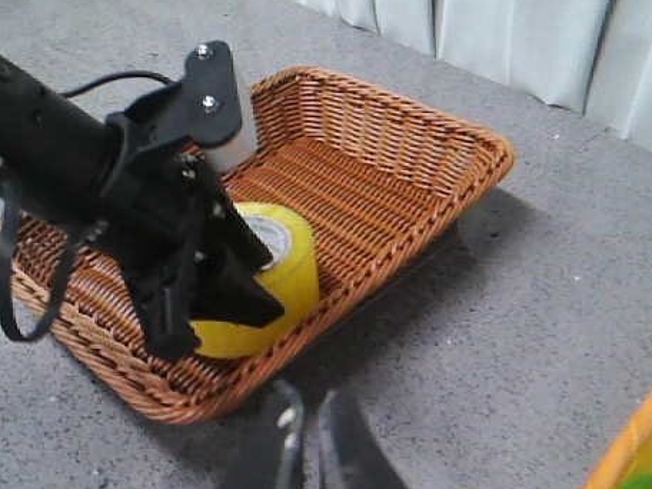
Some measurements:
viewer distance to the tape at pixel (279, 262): 439 millimeters.
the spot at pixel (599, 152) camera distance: 638 millimeters.
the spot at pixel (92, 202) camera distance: 320 millimeters.
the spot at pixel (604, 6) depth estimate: 619 millimeters.
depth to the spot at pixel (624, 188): 599 millimeters.
